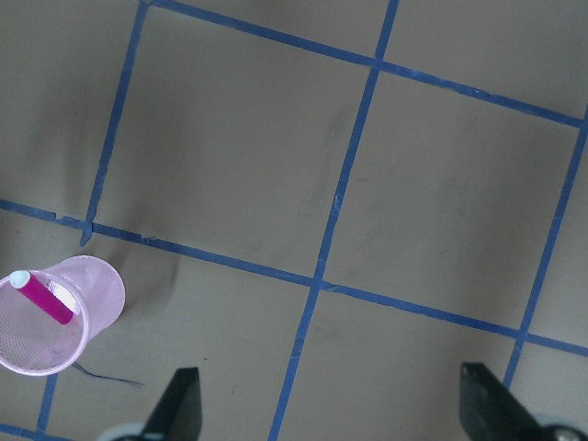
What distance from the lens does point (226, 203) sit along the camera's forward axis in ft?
1.47

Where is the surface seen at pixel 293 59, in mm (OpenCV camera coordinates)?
(-2, -165, 438)

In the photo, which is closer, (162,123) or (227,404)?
(162,123)

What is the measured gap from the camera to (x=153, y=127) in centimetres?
43.8

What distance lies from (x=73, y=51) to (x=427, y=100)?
0.37m

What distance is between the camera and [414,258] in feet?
1.52

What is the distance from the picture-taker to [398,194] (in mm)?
455

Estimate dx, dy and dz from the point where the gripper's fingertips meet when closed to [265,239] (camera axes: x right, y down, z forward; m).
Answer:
(-0.043, -0.038, 0.293)

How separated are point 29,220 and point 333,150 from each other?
0.32 meters

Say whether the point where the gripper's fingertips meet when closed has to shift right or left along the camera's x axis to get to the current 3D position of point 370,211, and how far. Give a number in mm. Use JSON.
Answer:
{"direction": "right", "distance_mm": 68}

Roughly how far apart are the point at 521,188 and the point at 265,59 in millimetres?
304

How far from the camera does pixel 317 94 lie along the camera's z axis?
44.2cm

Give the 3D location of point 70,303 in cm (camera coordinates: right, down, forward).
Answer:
(-22.3, 8.2, 42.3)

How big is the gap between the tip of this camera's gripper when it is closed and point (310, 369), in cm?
32.6

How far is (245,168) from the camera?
1.463 feet

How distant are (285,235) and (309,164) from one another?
0.08 metres

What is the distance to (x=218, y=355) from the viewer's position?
0.46m

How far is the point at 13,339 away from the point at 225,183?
23.8cm

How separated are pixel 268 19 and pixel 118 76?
0.533ft

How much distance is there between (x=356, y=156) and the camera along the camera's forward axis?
450 mm

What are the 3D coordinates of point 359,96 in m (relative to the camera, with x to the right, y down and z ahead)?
(0.066, -0.129, 0.444)

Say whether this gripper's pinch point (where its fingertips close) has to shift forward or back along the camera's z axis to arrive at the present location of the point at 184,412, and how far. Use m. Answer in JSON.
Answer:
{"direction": "back", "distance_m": 0.036}

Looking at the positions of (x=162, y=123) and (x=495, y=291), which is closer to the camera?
(x=162, y=123)

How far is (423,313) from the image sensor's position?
1.535 feet

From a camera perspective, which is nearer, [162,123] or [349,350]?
[162,123]
